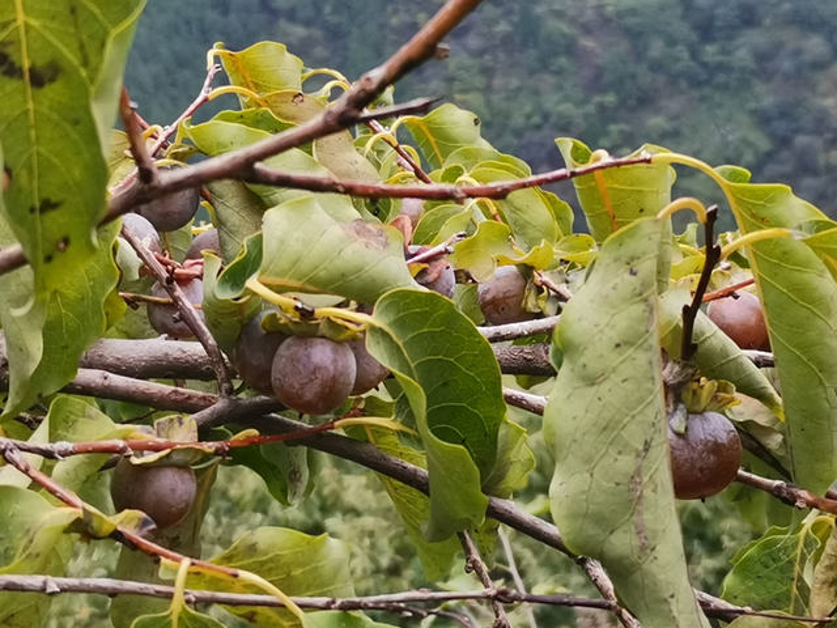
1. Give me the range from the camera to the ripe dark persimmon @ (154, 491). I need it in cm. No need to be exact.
34 cm
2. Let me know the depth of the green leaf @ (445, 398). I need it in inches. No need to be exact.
13 in
